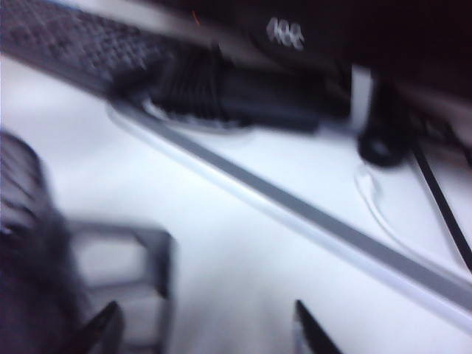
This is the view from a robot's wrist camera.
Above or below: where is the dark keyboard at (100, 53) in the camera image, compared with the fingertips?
The dark keyboard at (100, 53) appears above the fingertips in the camera image.

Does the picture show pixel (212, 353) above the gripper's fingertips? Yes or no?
No.

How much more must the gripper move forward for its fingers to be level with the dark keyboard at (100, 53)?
Around 0.274 m forward.

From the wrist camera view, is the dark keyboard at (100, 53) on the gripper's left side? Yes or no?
Yes

